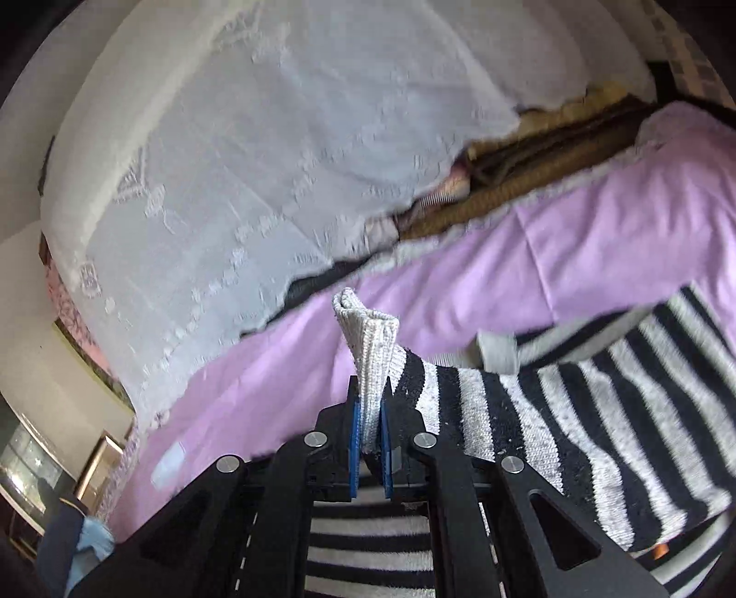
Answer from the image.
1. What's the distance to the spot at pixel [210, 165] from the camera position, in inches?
18.4 inches.
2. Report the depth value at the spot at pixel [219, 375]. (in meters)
The spot at pixel [219, 375] sits about 0.552 meters away.
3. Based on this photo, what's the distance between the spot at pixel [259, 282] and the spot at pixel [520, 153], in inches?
Just about 23.4 inches.
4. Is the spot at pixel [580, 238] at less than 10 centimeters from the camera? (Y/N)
N
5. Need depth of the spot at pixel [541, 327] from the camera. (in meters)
I'd say 0.206 meters.
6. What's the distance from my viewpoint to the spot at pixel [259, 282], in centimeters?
Close to 61.0 centimeters.
